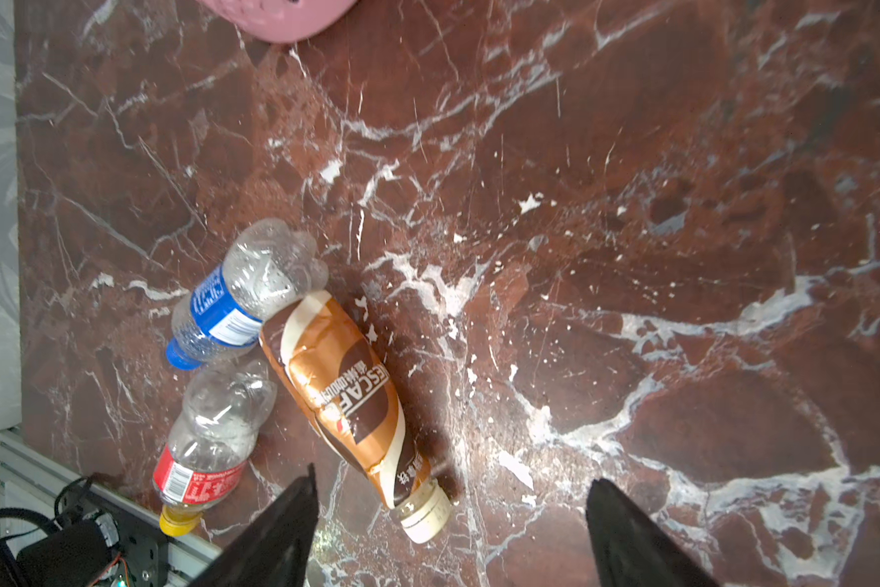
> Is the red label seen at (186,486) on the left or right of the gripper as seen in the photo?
left
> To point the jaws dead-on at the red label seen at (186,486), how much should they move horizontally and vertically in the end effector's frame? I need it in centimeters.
19.7cm left, 14.5cm down
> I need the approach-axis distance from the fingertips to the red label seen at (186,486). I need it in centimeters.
approx. 11.0cm
